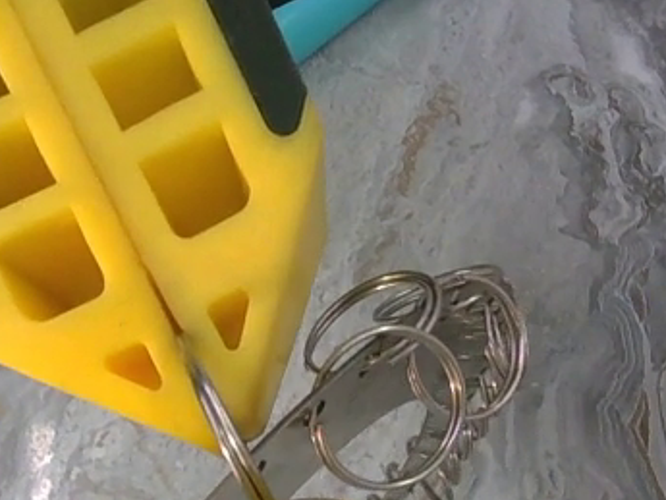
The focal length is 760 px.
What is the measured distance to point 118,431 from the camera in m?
0.267

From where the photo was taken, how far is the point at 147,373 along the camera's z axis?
8.6 centimetres

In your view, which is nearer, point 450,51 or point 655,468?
point 655,468

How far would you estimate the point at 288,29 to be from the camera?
35.6 centimetres

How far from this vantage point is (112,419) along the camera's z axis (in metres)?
0.269

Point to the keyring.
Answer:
(342, 404)

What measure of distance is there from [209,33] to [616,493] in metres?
0.230

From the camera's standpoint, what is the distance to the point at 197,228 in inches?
3.76

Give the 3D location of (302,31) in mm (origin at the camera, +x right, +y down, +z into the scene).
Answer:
(-15, -101, 360)

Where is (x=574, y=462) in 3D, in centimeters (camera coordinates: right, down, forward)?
(8.4, 7.4, 26.2)

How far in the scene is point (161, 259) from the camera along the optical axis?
83mm

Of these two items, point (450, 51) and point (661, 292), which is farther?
point (450, 51)

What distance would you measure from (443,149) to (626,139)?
8.2cm

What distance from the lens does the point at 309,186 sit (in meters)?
0.088

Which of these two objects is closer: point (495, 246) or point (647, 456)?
point (647, 456)

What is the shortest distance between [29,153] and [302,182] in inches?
1.23

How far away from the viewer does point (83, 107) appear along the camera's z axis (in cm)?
8.2

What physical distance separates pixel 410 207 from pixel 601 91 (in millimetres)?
115
